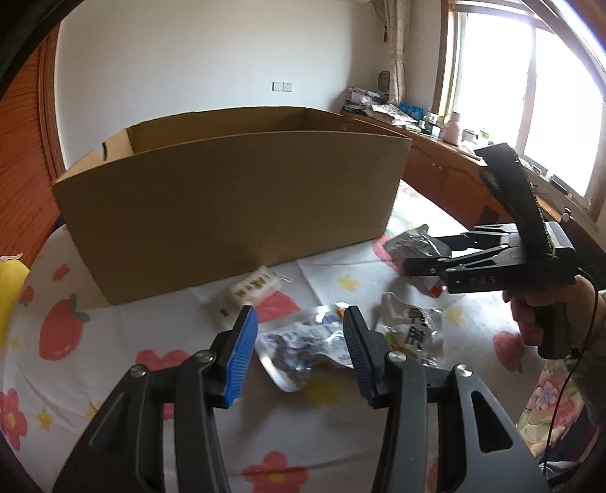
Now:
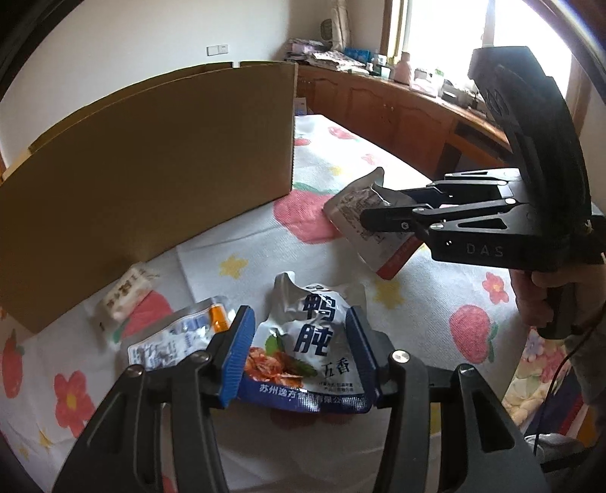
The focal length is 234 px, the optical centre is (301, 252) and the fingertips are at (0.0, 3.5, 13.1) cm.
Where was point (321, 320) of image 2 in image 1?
[420, 325]
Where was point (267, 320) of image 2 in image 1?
[377, 323]
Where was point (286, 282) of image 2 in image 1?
[392, 299]
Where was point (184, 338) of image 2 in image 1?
[324, 328]
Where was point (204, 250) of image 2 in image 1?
[323, 268]
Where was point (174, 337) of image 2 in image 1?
[310, 327]
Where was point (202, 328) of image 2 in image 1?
[334, 322]
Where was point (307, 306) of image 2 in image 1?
[411, 315]
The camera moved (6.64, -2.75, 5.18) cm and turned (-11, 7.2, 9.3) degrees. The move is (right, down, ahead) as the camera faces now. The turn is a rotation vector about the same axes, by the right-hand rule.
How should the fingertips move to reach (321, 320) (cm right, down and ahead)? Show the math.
Match in image 1: (420, 325)
Lens distortion: too large to triangulate
Depth ≈ 11.7 cm
Right of the camera ≈ 1.0 cm
Down from the camera ≈ 3.6 cm
Offset = (right, down, depth) - fingertips = (1.0, 3.6, 11.7) - (0.0, 3.5, 13.1) = (1.0, 0.1, -1.4) cm
Between the fingers? yes
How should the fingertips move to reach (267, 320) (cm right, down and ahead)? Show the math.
Match in image 1: (377, 323)
Lens distortion: too large to triangulate
Depth ≈ 12.6 cm
Right of the camera ≈ -1.9 cm
Down from the camera ≈ 3.8 cm
Offset = (right, down, depth) - fingertips = (-1.9, 3.8, 12.6) - (0.0, 3.5, 13.1) = (-1.9, 0.3, -0.5) cm
Between the fingers? yes
